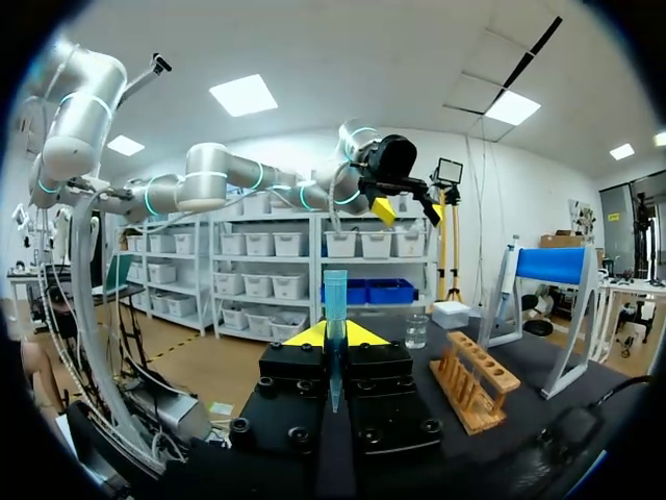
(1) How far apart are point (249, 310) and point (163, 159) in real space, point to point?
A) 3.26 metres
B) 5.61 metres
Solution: A
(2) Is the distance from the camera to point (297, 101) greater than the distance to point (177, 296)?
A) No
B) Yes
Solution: A
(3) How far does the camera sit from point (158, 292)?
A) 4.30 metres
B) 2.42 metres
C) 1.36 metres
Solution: B
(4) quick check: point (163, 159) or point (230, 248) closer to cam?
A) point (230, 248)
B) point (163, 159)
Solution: A
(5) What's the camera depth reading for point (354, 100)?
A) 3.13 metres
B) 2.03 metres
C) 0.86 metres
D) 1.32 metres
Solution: B
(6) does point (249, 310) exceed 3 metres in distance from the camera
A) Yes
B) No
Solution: B
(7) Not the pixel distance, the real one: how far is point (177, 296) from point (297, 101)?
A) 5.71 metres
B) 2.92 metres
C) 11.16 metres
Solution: B
